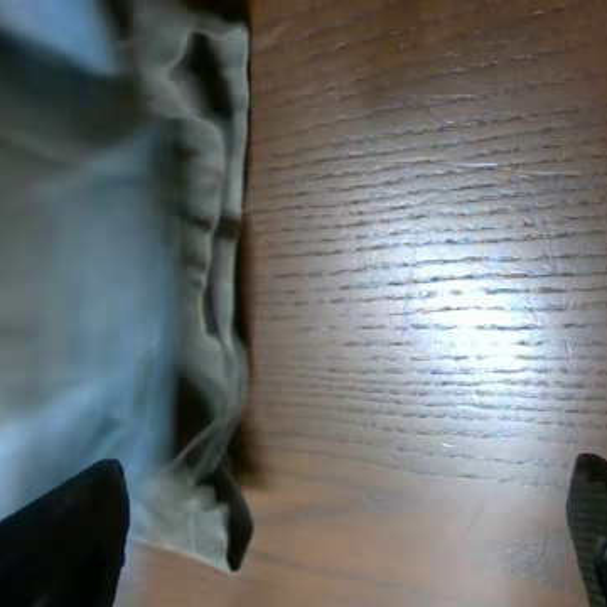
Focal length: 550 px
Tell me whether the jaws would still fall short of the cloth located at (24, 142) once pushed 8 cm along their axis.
yes
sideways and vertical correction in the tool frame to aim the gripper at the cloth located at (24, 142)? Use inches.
left by 3.9, up by 1.8
